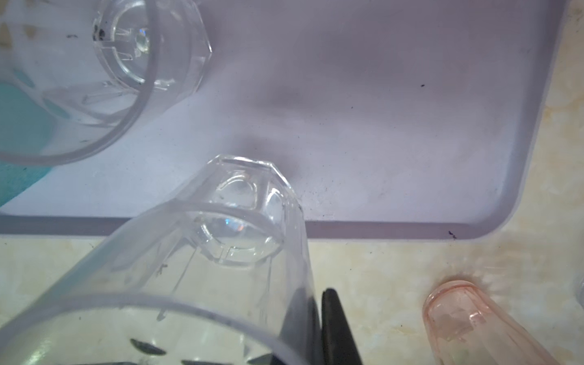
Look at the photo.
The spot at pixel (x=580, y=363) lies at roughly 10.2 inches from the camera.
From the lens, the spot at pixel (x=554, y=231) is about 8.2 inches away.
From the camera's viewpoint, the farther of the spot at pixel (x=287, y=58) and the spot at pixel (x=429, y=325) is the spot at pixel (x=429, y=325).
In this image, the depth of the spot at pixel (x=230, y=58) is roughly 6.4 inches.
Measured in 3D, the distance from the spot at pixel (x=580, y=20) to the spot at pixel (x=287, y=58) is 7.7 inches.
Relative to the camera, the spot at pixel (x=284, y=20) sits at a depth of 6.1 inches.
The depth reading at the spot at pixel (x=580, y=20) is 6.1 inches.
